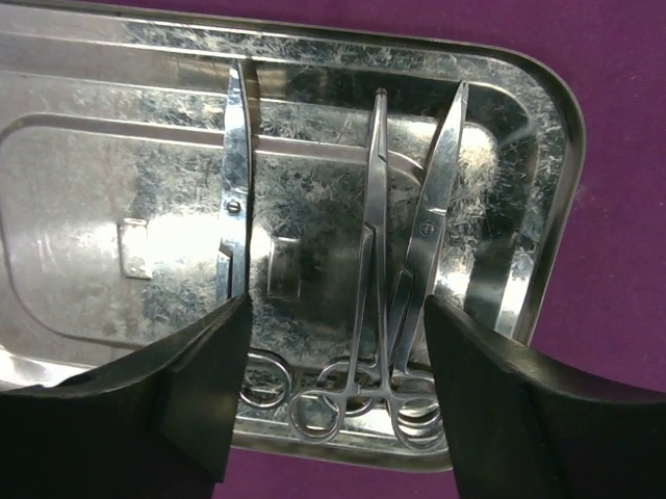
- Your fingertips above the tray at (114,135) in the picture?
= no
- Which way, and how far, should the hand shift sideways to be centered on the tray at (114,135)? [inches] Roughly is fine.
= 3 left
